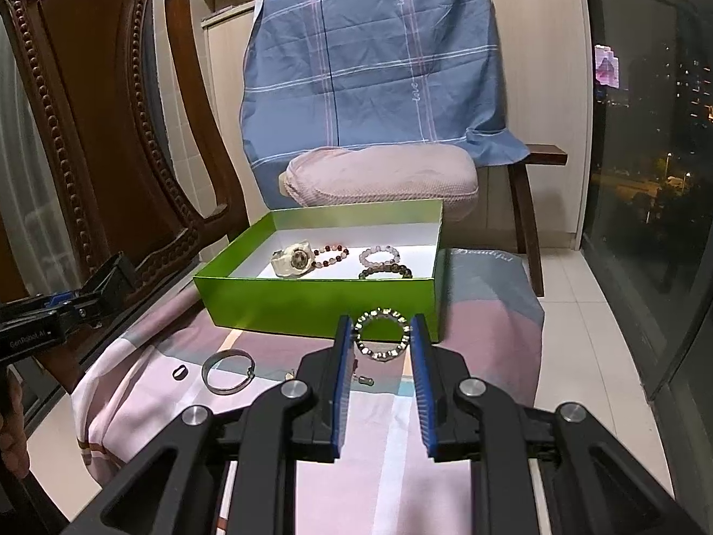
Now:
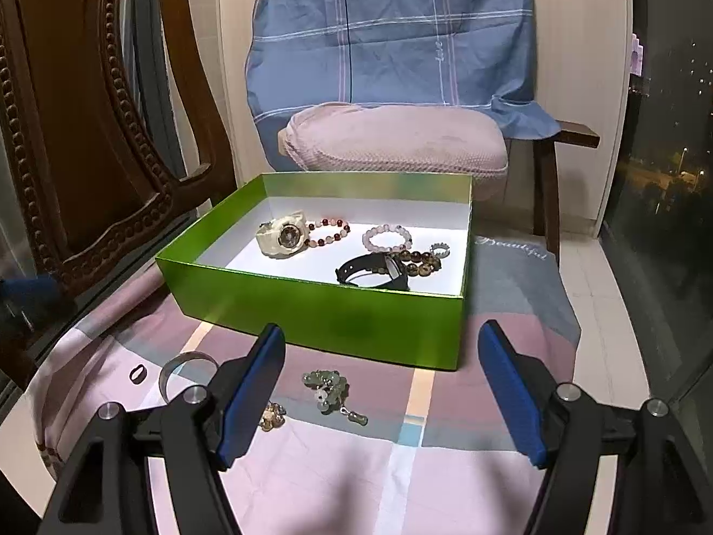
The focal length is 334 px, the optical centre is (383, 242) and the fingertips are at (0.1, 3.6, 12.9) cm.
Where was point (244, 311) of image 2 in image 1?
[268, 316]
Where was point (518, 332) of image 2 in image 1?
[484, 313]
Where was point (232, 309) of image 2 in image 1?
[259, 316]
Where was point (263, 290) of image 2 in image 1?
[283, 299]
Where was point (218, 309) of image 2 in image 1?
[246, 317]
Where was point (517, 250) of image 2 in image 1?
[485, 255]
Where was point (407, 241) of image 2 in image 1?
[395, 257]
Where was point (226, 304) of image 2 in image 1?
[253, 313]
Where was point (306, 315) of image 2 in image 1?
[320, 315]
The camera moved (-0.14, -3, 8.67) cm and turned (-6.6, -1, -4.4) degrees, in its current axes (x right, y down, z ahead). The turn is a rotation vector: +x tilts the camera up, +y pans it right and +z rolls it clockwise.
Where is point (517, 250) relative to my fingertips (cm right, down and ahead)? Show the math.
Same point in image 1: (485, 255)
Lens distortion: too large to triangulate
Estimated depth ~ 34.9 cm
Right of the camera ~ 14.8 cm
Down from the camera ~ 0.9 cm
Offset = (right, down, depth) - fingertips = (14.8, 0.9, 34.9) - (0.1, 3.6, 12.9) = (14.7, -2.7, 22.0) cm
Is that point where the fingertips would close? no
